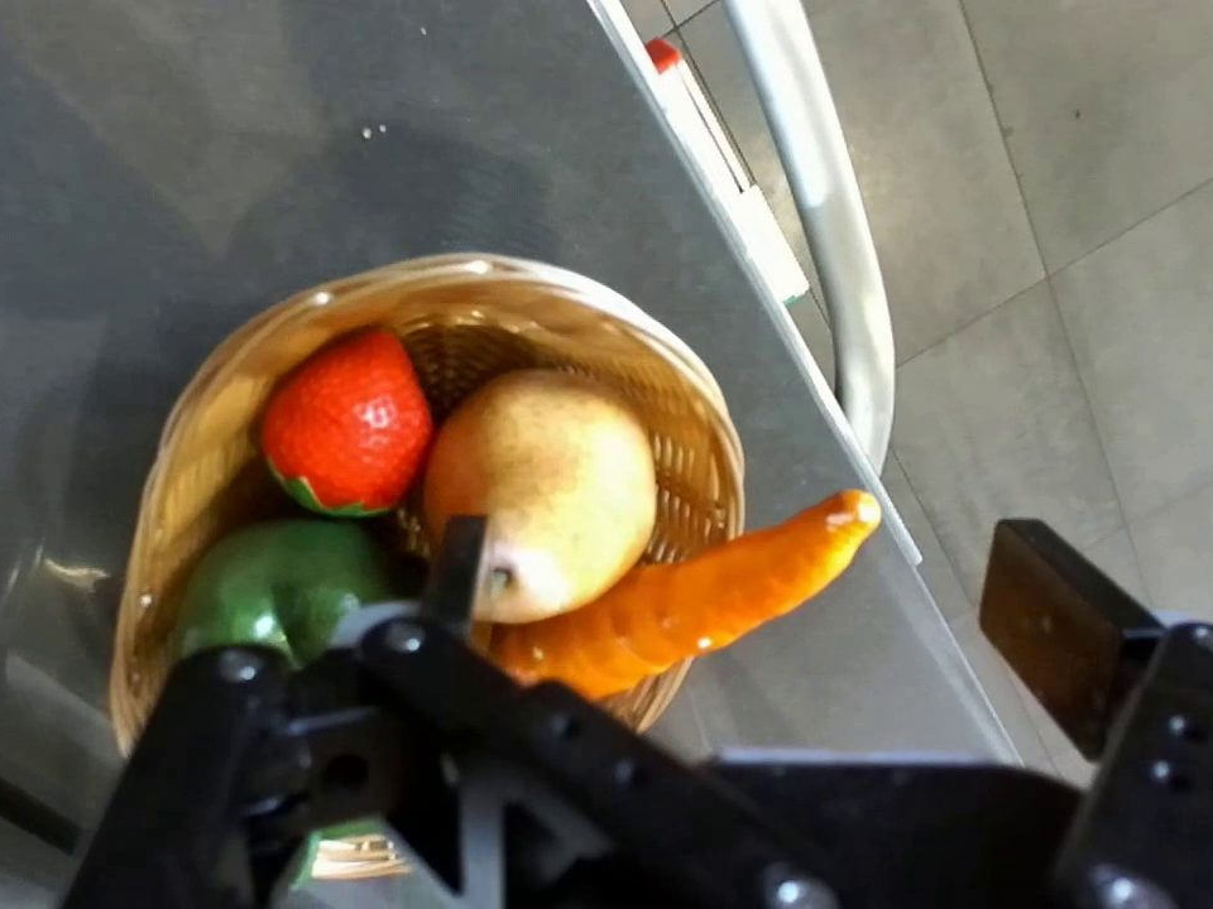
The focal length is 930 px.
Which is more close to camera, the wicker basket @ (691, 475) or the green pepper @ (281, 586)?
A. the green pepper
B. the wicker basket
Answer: A
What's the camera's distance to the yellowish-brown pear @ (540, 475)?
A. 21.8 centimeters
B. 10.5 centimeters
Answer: A
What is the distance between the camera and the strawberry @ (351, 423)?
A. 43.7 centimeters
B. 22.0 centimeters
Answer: B
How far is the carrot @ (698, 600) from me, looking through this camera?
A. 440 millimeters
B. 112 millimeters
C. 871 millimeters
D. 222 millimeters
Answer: D
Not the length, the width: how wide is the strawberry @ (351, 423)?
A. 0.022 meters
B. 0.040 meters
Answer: B
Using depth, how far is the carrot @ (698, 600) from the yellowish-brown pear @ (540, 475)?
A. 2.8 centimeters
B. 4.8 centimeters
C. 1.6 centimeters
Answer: B
